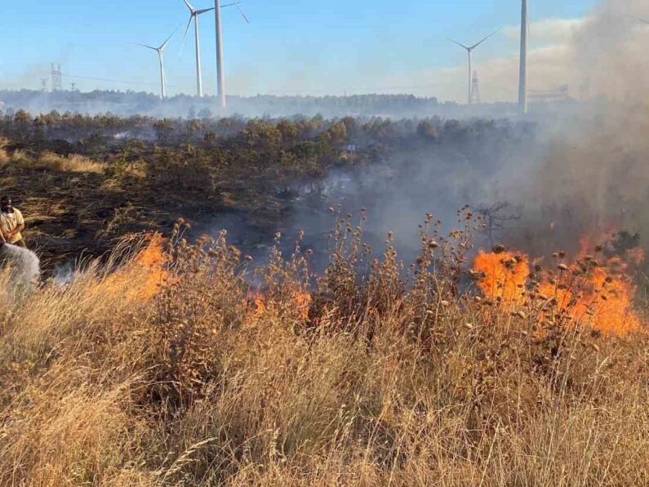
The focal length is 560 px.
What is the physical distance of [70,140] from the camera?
30.5 metres

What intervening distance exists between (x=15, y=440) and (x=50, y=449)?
20cm

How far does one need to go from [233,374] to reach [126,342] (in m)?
0.78

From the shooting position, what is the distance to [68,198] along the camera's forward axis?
684 inches

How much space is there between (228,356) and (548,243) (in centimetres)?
1412

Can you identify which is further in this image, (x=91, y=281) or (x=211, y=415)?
(x=91, y=281)

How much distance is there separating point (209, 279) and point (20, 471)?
2127mm

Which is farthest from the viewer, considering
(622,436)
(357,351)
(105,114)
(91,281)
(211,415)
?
(105,114)

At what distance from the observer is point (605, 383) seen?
131 inches

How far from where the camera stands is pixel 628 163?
18.7 meters

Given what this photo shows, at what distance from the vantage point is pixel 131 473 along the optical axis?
2.62 metres

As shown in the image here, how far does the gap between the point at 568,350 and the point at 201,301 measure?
2.47 meters

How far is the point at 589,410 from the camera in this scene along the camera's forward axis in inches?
109

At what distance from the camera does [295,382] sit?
3.30 meters

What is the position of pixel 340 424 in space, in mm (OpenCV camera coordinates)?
(91, 986, 3034)

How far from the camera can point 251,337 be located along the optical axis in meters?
3.97

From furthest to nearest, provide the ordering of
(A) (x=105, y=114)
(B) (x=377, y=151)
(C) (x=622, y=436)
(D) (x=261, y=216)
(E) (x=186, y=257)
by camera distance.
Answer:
1. (A) (x=105, y=114)
2. (B) (x=377, y=151)
3. (D) (x=261, y=216)
4. (E) (x=186, y=257)
5. (C) (x=622, y=436)

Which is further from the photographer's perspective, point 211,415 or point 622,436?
point 211,415

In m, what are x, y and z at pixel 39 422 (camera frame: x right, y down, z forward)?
(-1.42, 0.90, 2.90)

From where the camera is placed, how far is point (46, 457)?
2.69 m

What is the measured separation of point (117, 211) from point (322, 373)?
1387cm

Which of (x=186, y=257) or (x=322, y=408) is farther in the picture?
(x=186, y=257)

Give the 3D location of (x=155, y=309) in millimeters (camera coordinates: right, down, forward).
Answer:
(-1236, 485, 4220)
